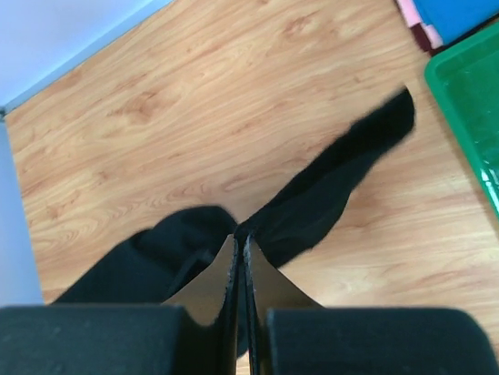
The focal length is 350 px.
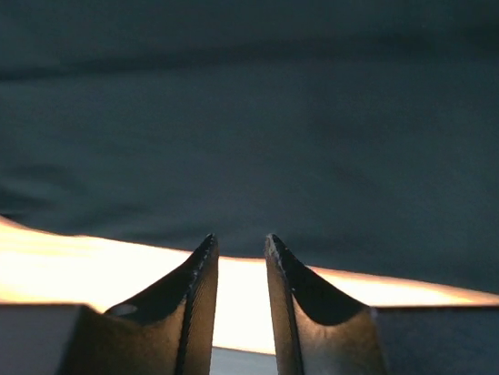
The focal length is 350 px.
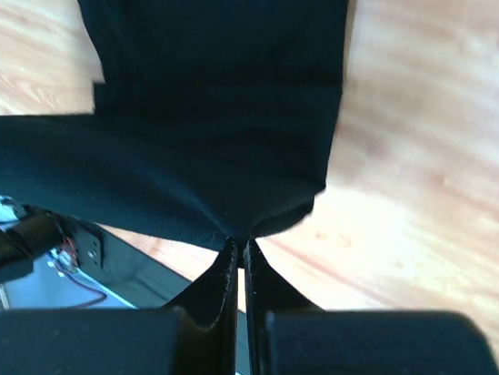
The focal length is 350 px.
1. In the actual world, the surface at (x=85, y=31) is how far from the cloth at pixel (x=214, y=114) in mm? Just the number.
175
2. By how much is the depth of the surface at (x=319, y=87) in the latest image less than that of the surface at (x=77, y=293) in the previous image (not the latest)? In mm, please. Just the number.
93
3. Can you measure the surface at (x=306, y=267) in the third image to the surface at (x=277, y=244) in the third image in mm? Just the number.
38
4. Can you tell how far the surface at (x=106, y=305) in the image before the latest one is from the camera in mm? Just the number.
368
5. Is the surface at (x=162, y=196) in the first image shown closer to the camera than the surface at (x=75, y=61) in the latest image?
no
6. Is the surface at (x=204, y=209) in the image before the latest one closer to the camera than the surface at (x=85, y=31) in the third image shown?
yes
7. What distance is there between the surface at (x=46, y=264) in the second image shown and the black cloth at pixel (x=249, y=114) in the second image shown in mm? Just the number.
281
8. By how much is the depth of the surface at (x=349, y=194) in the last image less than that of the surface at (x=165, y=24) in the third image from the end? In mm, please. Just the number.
319
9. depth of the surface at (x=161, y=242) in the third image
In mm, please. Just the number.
462
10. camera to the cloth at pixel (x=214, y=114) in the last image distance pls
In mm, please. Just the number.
328
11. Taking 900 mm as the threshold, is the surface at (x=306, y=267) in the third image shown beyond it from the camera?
no
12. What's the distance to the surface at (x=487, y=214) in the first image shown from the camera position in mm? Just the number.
422
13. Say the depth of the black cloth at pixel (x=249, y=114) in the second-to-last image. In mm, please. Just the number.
213
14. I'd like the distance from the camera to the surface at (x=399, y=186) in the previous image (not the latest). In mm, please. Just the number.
215
